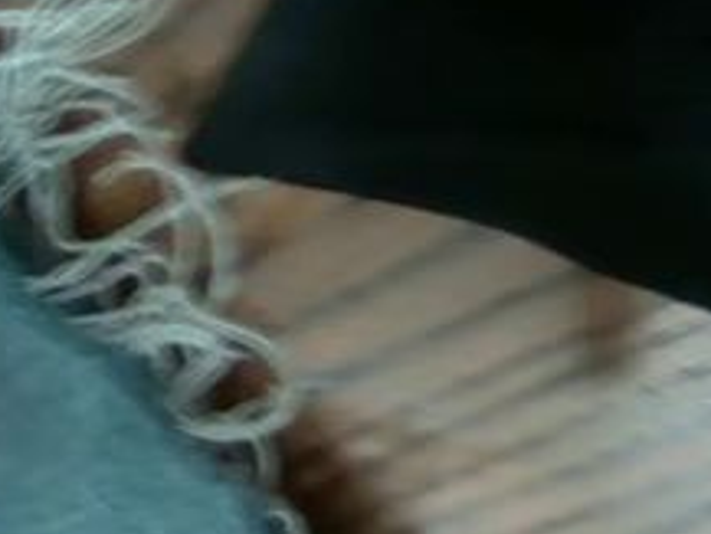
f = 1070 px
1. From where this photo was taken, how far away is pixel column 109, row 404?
12.4 centimetres.
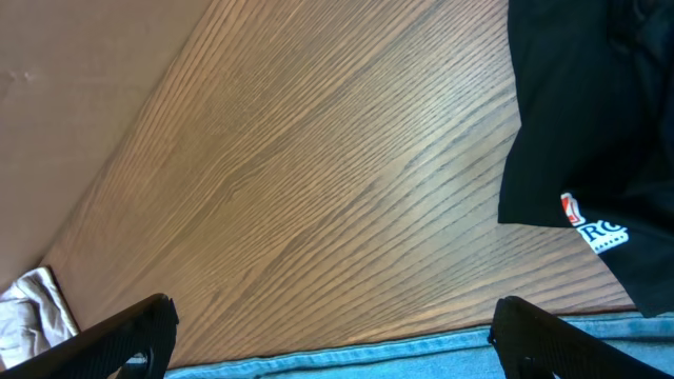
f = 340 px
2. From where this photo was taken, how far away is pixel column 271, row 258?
38.8 centimetres.
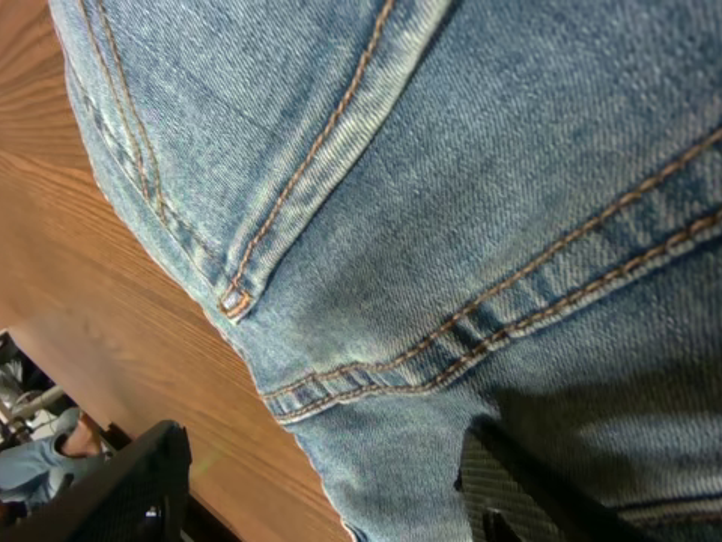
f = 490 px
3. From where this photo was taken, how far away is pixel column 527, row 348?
7.8 centimetres.
